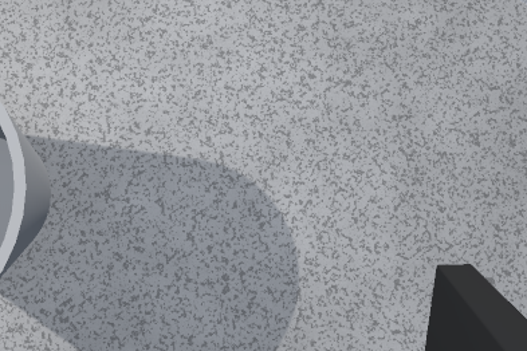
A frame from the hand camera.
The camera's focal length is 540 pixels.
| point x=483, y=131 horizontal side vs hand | Right. |
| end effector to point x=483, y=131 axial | 15.8 centimeters. |
